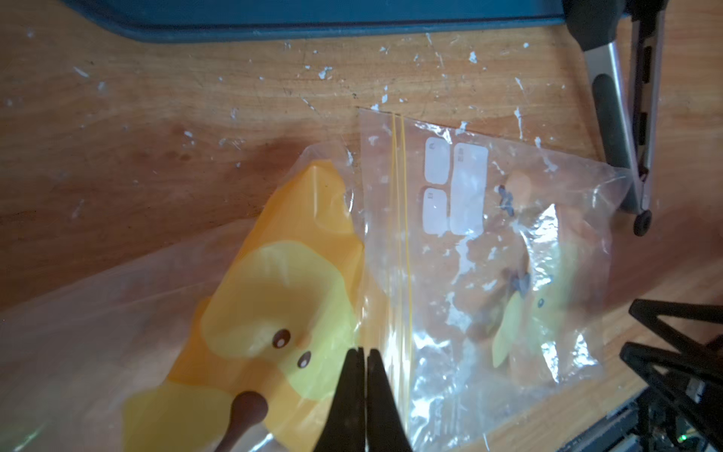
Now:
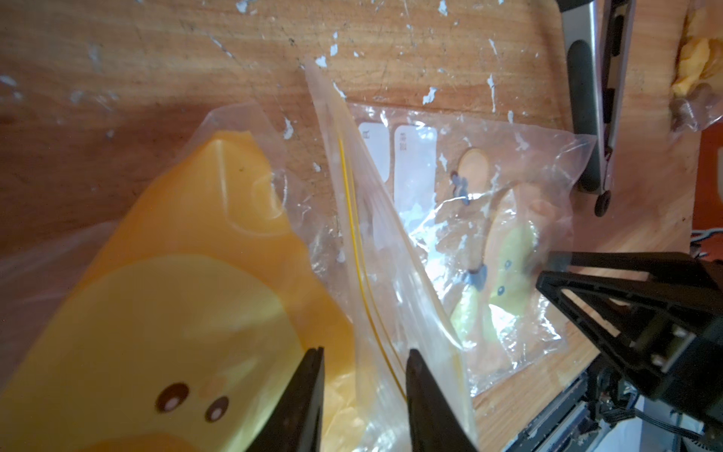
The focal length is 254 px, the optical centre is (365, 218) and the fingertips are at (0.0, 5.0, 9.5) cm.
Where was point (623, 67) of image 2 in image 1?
[654, 93]
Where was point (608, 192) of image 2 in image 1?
[648, 211]
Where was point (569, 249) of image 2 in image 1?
[606, 272]
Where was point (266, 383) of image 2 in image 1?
[331, 350]
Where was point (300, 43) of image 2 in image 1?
[360, 96]
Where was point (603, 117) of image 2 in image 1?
[633, 140]
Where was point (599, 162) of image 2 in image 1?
[634, 184]
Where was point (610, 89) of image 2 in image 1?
[644, 113]
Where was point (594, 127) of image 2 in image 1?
[624, 151]
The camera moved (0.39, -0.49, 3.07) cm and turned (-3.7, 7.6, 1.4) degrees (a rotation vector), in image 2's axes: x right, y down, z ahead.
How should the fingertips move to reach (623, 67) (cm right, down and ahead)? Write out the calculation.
Match in image 1: (654, 93)
Lens distortion: small
With the camera's turn undone = (654, 93) rotated by (3.7, -7.6, -1.4) degrees = (591, 83)
Disparity in x = 591 - 623 = -32 px
Pixels from centre = 591 - 365 = 226 px
Depth = (focal length * move right - pixels from centre * move ahead) / disparity = (254 * 0.39 - 226 * 3.07) / (-32) = (99.06 - 693.82) / (-32) = -594.76 / (-32) = 18.6 cm
Right of the camera ~ 19.0 cm
Down from the camera ~ -10.4 cm
From the fingertips = (right, down, depth) - fingertips = (19.0, -10.4, 18.6) - (0.0, 5.0, 9.5) = (19.0, -15.4, 9.1) cm
Would the fingertips close on that exact spot? no
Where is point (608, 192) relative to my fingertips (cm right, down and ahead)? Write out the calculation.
Match in image 1: (648, 211)
Lens distortion: small
With the camera's turn undone = (648, 211) rotated by (3.7, -7.6, -1.4) degrees = (582, 191)
Disparity in x = 582 - 608 = -26 px
Pixels from centre = 582 - 365 = 217 px
Depth = (focal length * move right - pixels from centre * move ahead) / disparity = (254 * 0.39 - 217 * 3.07) / (-26) = (99.06 - 666.19) / (-26) = -567.13 / (-26) = 21.8 cm
Right of the camera = (x - centre x) * depth / focal length = (608 - 365) * 21.8 / 254 = 20.9 cm
Down from the camera = (y - centre y) * depth / focal length = (192 - 218) * 21.8 / 254 = -2.2 cm
From the fingertips = (right, down, depth) - fingertips = (20.9, -2.2, 21.8) - (0.0, 5.0, 9.5) = (20.9, -7.2, 12.3) cm
Would the fingertips close on that exact spot? no
